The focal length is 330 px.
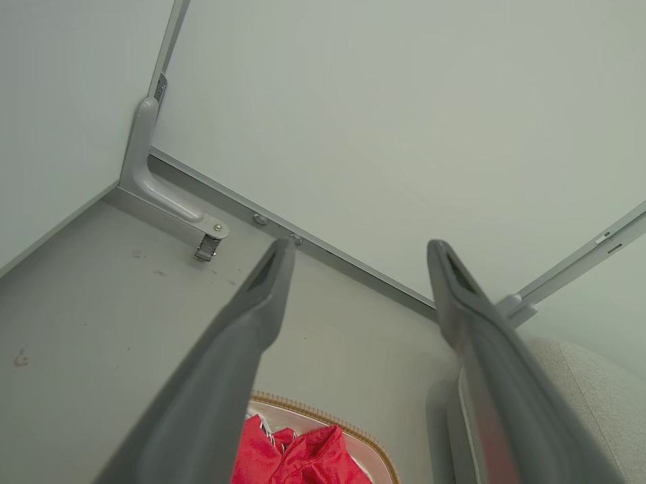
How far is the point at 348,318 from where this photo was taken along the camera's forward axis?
0.798m

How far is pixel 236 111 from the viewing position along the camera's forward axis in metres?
0.635

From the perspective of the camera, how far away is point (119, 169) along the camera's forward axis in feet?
1.885

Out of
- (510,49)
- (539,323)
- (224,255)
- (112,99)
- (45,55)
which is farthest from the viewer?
(539,323)

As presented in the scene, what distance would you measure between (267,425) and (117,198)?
1.743 ft

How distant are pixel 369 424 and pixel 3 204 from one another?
64.6 centimetres

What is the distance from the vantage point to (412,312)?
37.00 inches

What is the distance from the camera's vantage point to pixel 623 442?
0.422m

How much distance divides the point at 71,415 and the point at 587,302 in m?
1.109

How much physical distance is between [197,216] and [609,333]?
1.152 meters

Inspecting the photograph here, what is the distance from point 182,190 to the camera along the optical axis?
2.572ft

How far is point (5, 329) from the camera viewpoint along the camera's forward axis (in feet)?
1.487

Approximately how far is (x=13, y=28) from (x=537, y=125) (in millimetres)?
723

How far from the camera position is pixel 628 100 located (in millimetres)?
518

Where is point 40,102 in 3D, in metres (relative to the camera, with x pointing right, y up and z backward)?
(-0.278, 0.137, -0.327)

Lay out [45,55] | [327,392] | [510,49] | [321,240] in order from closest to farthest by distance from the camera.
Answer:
[45,55] < [510,49] < [327,392] < [321,240]

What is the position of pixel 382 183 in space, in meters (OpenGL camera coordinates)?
(0.129, 0.127, -0.688)

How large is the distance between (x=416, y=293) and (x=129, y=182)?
2.302ft

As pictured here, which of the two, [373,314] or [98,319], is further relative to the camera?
[373,314]

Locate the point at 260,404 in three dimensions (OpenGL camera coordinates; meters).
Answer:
(-0.077, -0.203, -0.419)

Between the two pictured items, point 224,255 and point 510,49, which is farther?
point 224,255

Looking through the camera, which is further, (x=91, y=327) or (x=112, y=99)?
(x=91, y=327)

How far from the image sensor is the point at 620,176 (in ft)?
1.988
